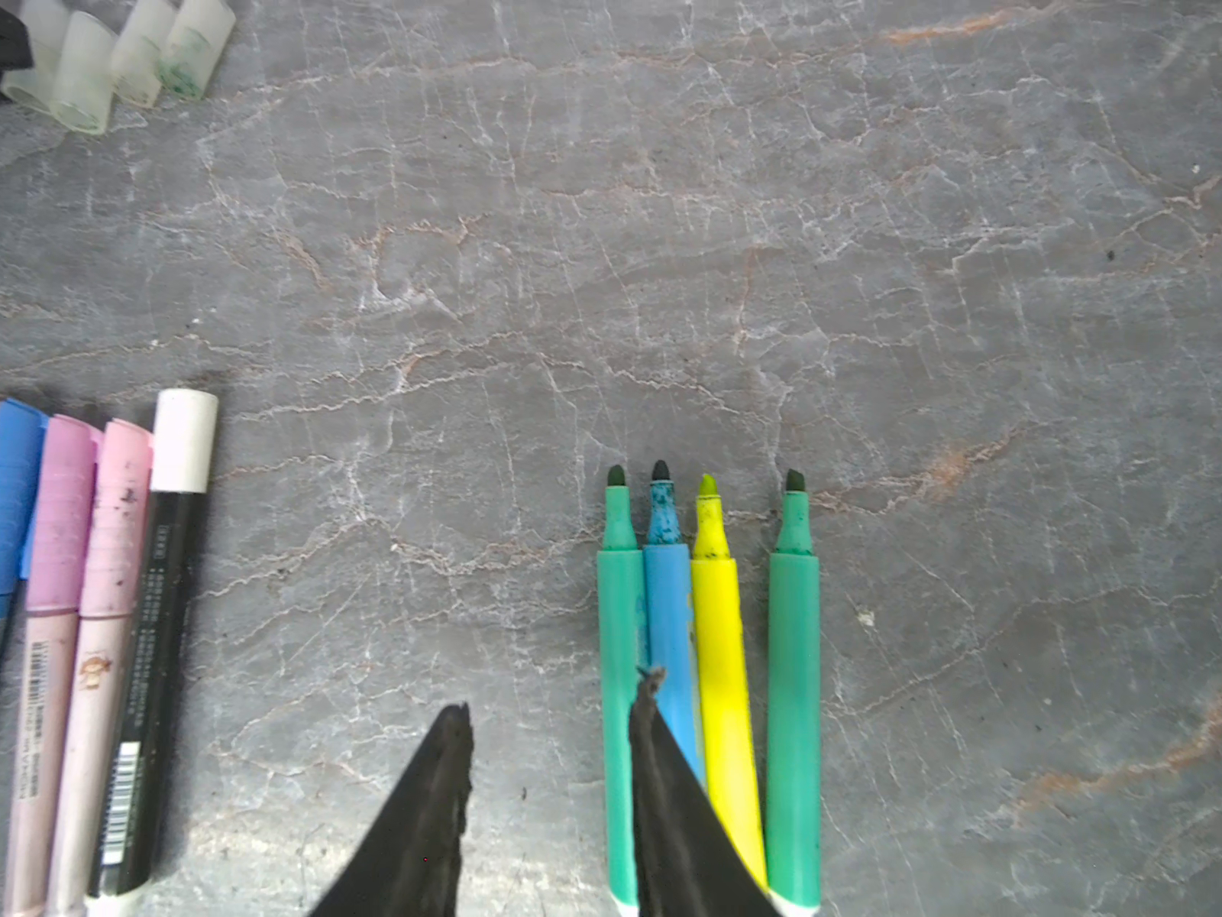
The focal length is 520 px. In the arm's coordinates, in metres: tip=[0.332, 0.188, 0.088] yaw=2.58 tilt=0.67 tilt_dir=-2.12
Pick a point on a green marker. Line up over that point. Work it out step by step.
Green marker: pixel (793, 737)
Spot straight below the gripper: (542, 656)
Offset right in the picture ≈ 0.074 m
Offset up in the picture ≈ -0.021 m
Picture right, in the arm's axes = (cos(yaw), sin(yaw)) = (cos(2.58), sin(2.58)) = (-0.846, 0.533)
Picture up, in the arm's axes = (-sin(yaw), cos(yaw)) = (-0.533, -0.846)
Move = offset right × picture right + offset up × picture up = 0.074 × (-0.846, 0.533) + (-0.021) × (-0.533, -0.846) = (-0.051, 0.057) m
New position = tip + move = (0.332, 0.188) + (-0.051, 0.057) = (0.281, 0.245) m
Length of the move = √((-0.051)² + 0.057²) = 0.076 m
Lined up already (within 0.02 m)? 0.076 ≥ 0.02, so no
